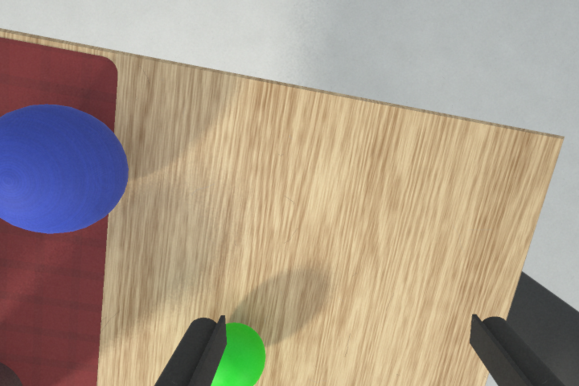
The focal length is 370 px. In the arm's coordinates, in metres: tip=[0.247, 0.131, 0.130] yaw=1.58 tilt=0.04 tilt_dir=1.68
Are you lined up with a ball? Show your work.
Ball: at (240, 357)
Going straight down, the gripper lands at: (325, 222)
Gap right in the picture ≈ -0.052 m
Gap up in the picture ≈ -0.071 m
Picture right, in the arm's axes = (cos(yaw), sin(yaw)) = (cos(1.58), sin(1.58)) = (-0.009, 1.000)
Picture up, in the arm's axes = (-sin(yaw), cos(yaw)) = (-1.000, -0.009)
Move = gap right × picture right + gap up × picture up = -0.052 × (-0.009, 1.000) + (-0.071) × (-1.000, -0.009) = (0.071, -0.051) m
Goal = tip + move = (0.247, 0.131) + (0.071, -0.051) = (0.318, 0.080) m
Length of the move = √(0.071² + (-0.051)²) = 0.087 m
Lined up (within 0.02 m)? 0.087 ≥ 0.02, so no
